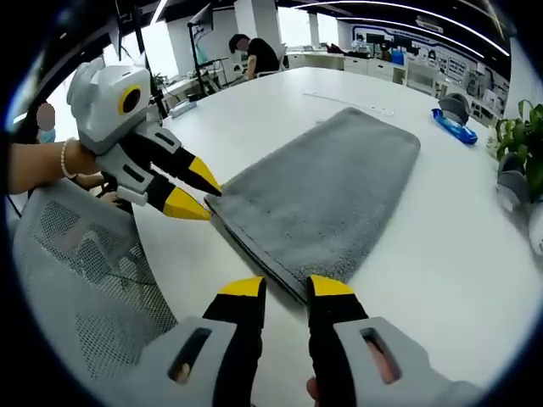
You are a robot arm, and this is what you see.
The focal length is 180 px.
1. Distance of the person at (254, 51) relative to the towel at (332, 182) in cm?
227.2 cm.
2. Please determine how far apart point (201, 261) and point (248, 165) are. (Unit: cm)
16.1 cm.
3. Given the towel at (332, 182) and point (349, 71), return the one farther from the camera.
Point (349, 71).
4. Does point (248, 165) sit beyond the 60 cm mark from the camera? (Y/N)
N.
5. Point (208, 237) from point (349, 71), distance in cm?
300.4 cm.
